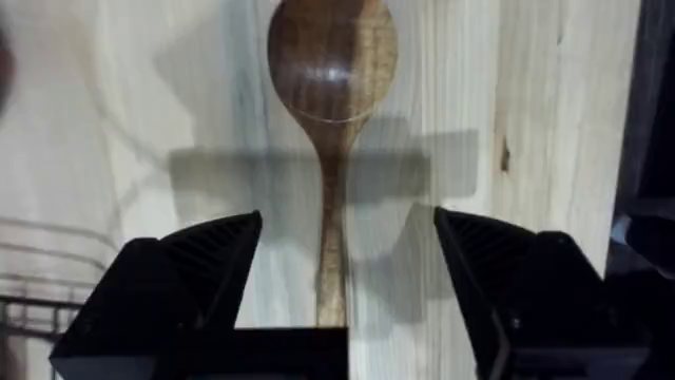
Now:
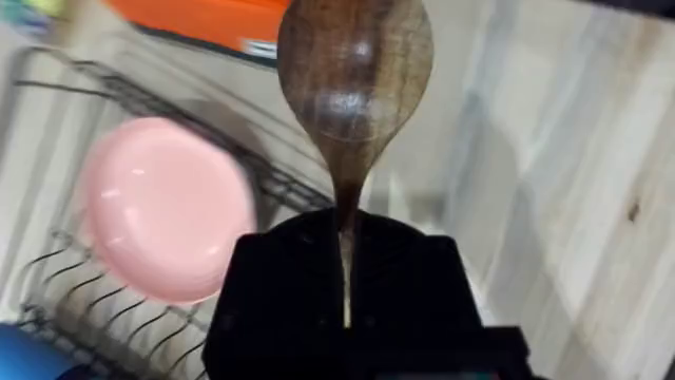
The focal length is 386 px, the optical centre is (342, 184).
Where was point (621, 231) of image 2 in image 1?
[499, 188]
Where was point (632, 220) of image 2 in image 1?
[505, 169]
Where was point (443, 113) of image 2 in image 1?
[208, 113]
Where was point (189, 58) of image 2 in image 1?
out of view
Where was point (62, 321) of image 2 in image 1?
out of view
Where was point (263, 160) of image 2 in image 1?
out of view
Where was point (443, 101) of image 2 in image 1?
[199, 96]
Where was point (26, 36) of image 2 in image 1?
out of view
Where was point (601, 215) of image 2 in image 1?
[470, 177]
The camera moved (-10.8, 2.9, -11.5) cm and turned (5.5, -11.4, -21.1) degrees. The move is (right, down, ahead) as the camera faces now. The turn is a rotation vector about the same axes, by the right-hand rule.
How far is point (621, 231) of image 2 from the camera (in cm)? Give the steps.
Same point in image 1: (499, 188)
Lens distortion: small
Without the rotation = (499, 188) rotated by (-5.5, 11.4, 21.1) degrees = (578, 306)
Shift in y = 306 - 231 = 75 px
Pixels from centre = 306 - 184 = 122 px
Depth = (focal length * move down - pixels from centre * move ahead) / shift = (386 * 2.9 - 122 * (-11.5)) / 75 = (1119.4 - (-1403)) / 75 = 2522.4 / 75 = 33.6 cm
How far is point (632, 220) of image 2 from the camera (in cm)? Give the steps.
Same point in image 1: (505, 169)
Lens distortion: small
Without the rotation = (505, 169) rotated by (-5.5, 11.4, 21.1) degrees = (592, 288)
Shift in y = 288 - 220 = 68 px
Pixels from centre = 288 - 184 = 104 px
Depth = (focal length * move down - pixels from centre * move ahead) / shift = (386 * 2.9 - 104 * (-11.5)) / 68 = (1119.4 - (-1196)) / 68 = 2315.4 / 68 = 34.1 cm
